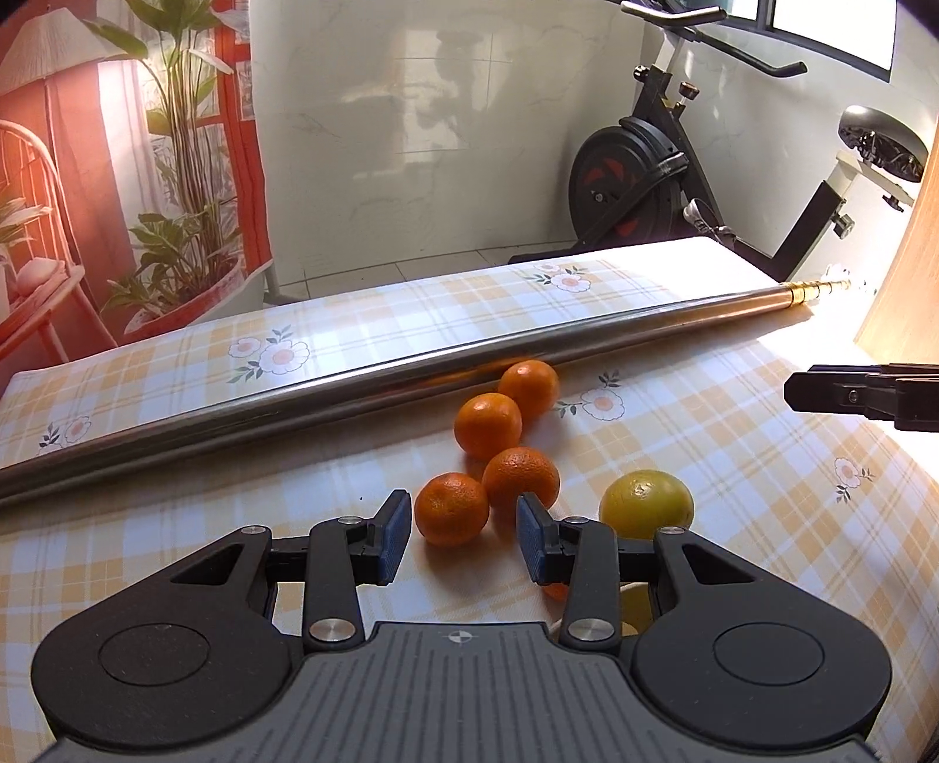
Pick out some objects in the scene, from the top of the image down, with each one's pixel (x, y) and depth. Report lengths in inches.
black exercise bike: [641, 179], 40.3 in
green potted plant: [190, 260], 30.2 in
orange fruit: [534, 385], 10.0 in
metal pole: [369, 388], 10.1 in
orange fruit: [488, 424], 9.0 in
orange fruit: [513, 472], 8.1 in
green citrus fruit: [639, 503], 7.3 in
orange fruit: [452, 509], 7.7 in

